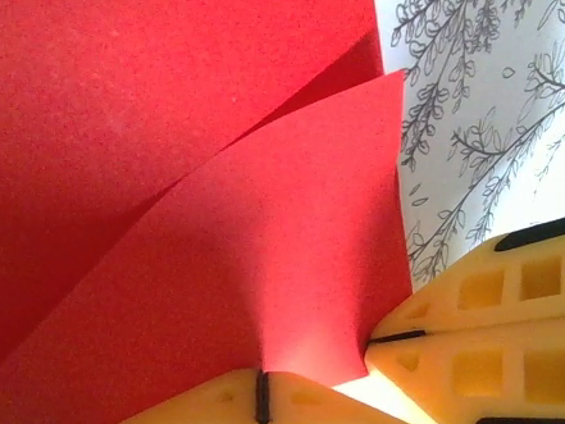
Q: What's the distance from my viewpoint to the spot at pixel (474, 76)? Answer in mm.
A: 109 millimetres
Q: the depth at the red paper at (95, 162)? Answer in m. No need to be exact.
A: 0.06 metres
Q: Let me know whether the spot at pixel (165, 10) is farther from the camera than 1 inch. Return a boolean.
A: true
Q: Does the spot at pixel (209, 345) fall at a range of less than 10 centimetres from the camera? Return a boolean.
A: true
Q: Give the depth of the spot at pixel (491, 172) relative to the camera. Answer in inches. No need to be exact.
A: 5 inches
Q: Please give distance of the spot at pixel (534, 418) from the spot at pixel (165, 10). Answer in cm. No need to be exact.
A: 8 centimetres
